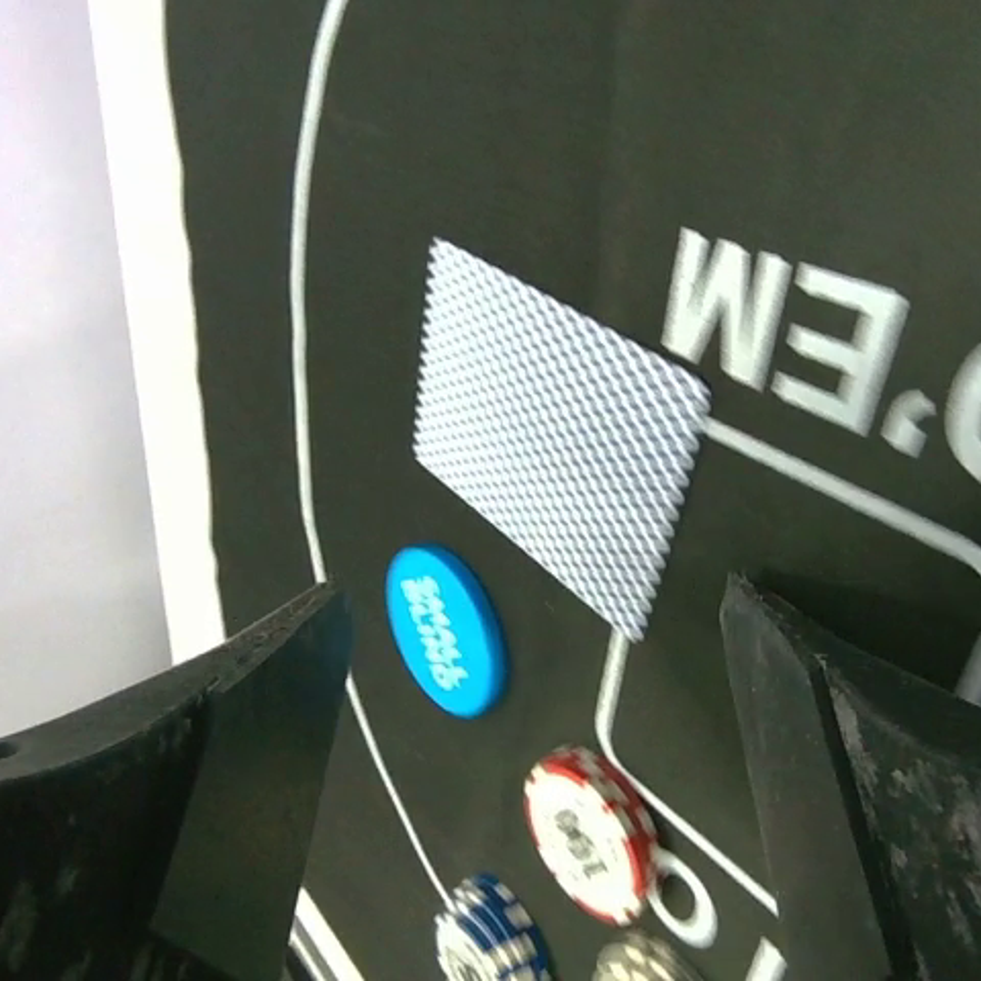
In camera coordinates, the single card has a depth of 18.0cm.
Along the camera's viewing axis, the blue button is 22.5cm out.
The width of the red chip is 4.1cm.
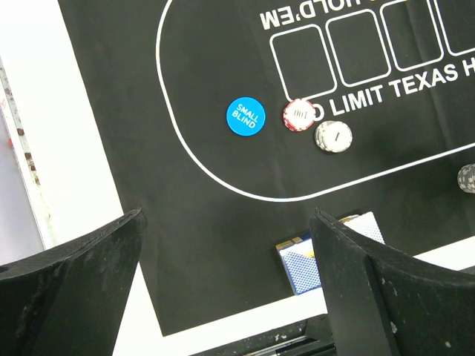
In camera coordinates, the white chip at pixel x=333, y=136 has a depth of 37.5cm.
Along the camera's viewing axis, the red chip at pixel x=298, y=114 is 37.5cm out.
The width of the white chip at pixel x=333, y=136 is 4.8cm.
